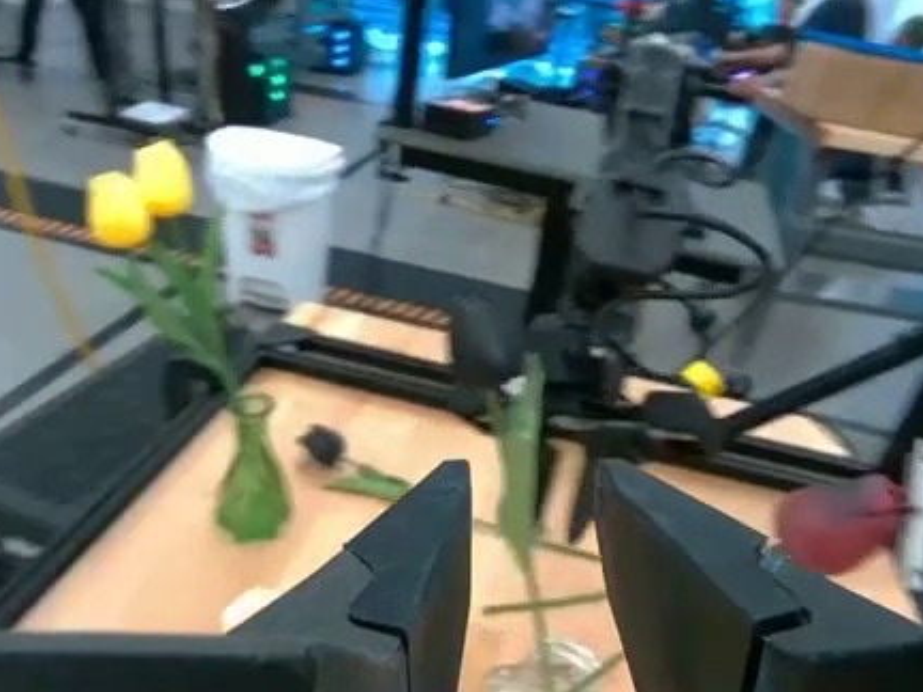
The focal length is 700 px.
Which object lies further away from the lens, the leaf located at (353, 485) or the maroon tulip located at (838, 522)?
The leaf
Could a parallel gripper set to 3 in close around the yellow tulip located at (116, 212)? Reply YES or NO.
YES
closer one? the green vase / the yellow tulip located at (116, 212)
The yellow tulip
